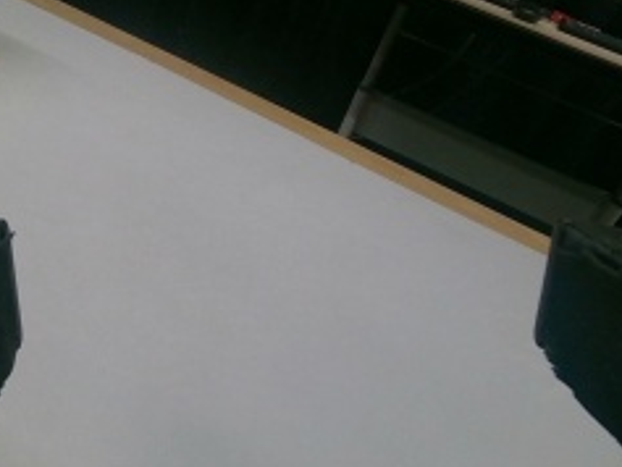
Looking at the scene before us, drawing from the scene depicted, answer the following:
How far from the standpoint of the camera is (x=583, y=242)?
0.274 feet

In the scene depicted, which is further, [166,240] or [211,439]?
[166,240]

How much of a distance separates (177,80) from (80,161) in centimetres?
19.1

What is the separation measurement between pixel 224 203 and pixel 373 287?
0.100 m

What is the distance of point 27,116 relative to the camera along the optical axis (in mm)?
336

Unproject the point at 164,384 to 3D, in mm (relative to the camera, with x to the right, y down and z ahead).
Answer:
(-57, 58, 216)

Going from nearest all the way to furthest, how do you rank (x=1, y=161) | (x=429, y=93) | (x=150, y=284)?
(x=150, y=284), (x=1, y=161), (x=429, y=93)

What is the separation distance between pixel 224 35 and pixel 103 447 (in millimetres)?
1784

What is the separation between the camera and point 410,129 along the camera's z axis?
73.76 inches

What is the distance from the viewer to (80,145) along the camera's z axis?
1.093 ft

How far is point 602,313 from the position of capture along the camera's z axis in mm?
81

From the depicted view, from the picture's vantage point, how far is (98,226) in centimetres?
27.7

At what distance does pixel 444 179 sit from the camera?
1.927 m

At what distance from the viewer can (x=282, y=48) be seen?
179.6cm

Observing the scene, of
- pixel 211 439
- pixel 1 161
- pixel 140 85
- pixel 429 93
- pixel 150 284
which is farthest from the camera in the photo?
pixel 429 93

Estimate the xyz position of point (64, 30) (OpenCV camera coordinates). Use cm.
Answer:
(-22.4, -18.5, 48.3)

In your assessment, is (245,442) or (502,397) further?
(502,397)

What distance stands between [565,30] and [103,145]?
1.334 metres

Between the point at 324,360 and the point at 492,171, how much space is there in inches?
67.01

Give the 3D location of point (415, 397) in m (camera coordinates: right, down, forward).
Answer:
(0.045, 0.073, 0.270)

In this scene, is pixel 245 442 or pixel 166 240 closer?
pixel 245 442

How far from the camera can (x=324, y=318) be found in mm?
290

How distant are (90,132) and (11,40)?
152mm
